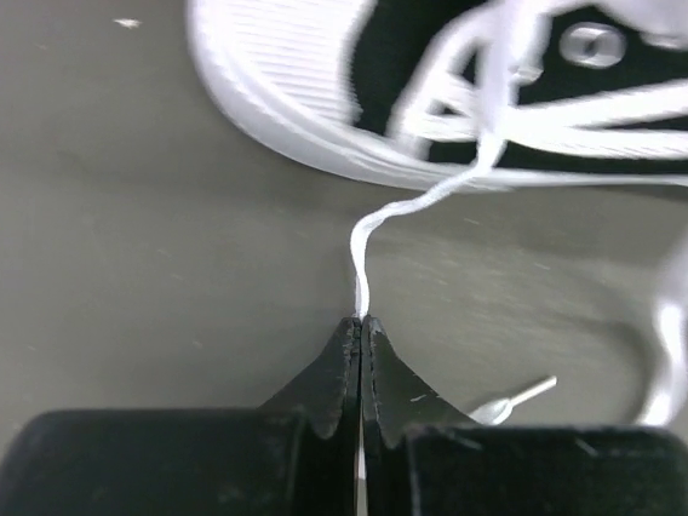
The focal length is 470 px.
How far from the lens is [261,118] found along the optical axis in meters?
0.125

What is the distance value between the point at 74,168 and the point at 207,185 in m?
0.044

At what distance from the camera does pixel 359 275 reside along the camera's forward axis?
15.4 centimetres

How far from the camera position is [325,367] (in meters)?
0.103

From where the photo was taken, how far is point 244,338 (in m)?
0.155

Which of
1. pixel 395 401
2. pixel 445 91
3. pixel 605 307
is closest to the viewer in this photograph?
pixel 395 401

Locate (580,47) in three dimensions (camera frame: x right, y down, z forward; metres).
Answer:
(0.049, -0.044, 0.097)

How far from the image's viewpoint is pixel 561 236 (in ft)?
0.499

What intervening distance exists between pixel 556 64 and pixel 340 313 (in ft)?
0.304

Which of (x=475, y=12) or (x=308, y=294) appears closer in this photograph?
(x=475, y=12)

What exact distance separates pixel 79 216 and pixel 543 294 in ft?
0.505

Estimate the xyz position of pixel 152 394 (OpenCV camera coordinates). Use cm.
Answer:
(-6.3, 4.5, 15.6)

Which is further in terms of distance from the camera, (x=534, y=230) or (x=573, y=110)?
(x=534, y=230)

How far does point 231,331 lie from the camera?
155 mm

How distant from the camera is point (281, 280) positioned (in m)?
0.155

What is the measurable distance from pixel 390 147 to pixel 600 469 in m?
0.097

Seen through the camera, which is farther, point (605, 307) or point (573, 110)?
point (605, 307)

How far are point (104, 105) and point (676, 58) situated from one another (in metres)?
0.158

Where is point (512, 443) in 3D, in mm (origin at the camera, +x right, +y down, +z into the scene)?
(12, 13, 32)

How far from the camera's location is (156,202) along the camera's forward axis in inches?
6.14

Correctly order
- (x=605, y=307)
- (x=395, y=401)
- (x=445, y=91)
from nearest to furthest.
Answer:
(x=395, y=401)
(x=445, y=91)
(x=605, y=307)

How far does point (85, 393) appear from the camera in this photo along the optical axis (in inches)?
6.17
